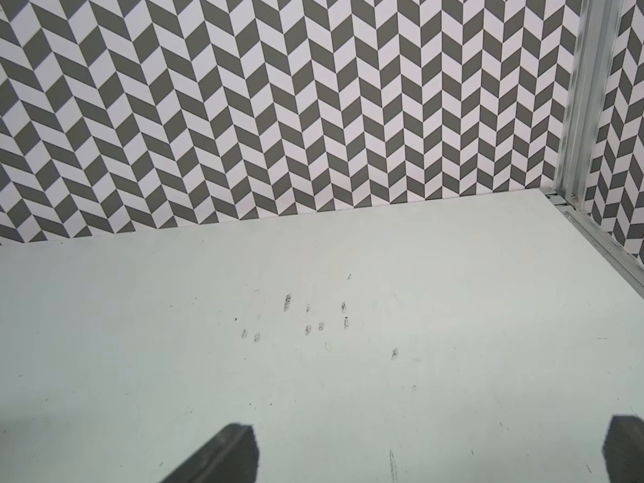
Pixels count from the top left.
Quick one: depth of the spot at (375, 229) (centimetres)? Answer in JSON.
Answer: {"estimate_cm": 44.2}
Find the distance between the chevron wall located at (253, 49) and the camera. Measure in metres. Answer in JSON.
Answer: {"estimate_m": 0.431}
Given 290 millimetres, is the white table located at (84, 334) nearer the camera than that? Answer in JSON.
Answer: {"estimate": false}
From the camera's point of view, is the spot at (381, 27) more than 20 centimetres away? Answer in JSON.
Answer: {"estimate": true}
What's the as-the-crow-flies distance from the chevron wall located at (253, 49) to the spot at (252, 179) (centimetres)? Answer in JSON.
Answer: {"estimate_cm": 14.8}
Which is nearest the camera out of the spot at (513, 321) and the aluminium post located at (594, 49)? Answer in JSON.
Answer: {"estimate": "spot at (513, 321)"}
